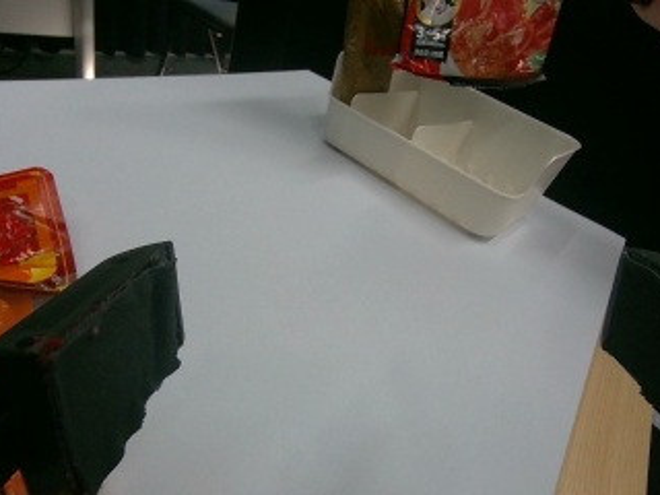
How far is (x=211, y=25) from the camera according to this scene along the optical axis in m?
1.662

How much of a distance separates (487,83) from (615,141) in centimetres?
32.4

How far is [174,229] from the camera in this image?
11.56 inches

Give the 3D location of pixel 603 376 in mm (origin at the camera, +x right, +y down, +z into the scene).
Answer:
(189, 89, 298)

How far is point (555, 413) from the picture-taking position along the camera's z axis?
25.7cm

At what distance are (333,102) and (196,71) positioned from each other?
2.208 m

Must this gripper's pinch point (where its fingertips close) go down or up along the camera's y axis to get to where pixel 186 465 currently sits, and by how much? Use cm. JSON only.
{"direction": "down", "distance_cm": 7.8}

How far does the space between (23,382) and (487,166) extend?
0.501 m

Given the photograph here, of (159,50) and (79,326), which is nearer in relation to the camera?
(79,326)

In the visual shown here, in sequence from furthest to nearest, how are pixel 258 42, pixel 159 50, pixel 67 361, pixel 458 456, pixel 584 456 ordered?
1. pixel 159 50
2. pixel 258 42
3. pixel 584 456
4. pixel 458 456
5. pixel 67 361

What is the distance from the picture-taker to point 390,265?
333 millimetres

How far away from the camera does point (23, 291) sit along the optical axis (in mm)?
206

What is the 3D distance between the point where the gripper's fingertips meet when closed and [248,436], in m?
0.121

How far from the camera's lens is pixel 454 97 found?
501 mm

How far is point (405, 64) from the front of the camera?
380 mm

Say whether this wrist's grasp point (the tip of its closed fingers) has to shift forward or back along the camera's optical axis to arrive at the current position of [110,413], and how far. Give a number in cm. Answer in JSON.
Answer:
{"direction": "back", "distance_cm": 4.4}

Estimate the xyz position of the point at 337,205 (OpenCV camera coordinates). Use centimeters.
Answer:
(0.7, -3.6, 38.3)

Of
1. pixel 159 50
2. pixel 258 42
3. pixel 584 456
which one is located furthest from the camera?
pixel 159 50

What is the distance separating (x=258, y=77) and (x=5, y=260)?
0.454 metres

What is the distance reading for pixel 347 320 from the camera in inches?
10.65

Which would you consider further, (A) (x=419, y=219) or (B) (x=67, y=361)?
(A) (x=419, y=219)

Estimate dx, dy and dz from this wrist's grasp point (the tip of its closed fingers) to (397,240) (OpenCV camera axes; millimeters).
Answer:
(40, -14, 252)

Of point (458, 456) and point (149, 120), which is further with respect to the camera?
point (149, 120)

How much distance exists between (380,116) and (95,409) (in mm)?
461

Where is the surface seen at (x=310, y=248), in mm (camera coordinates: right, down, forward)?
(-13, 1, 320)

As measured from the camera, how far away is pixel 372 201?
406mm

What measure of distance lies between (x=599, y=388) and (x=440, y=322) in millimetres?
114
